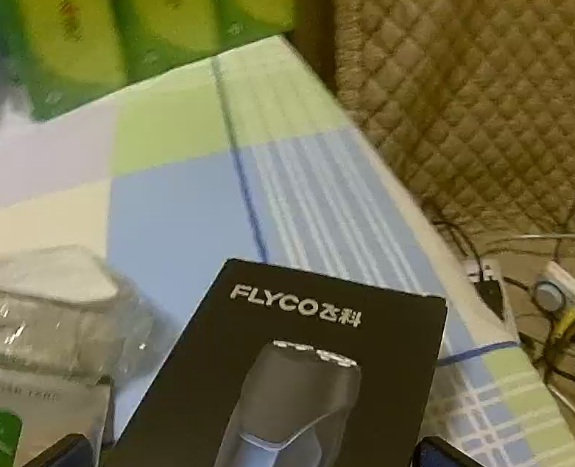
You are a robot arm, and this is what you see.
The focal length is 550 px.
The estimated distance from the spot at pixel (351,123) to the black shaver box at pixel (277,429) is 25.7 cm.
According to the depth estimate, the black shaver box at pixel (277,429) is 12.0 cm from the camera.
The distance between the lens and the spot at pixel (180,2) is 39.7 cm.
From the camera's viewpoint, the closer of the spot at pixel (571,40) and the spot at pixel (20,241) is the spot at pixel (20,241).
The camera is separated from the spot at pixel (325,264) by 25.3 cm.
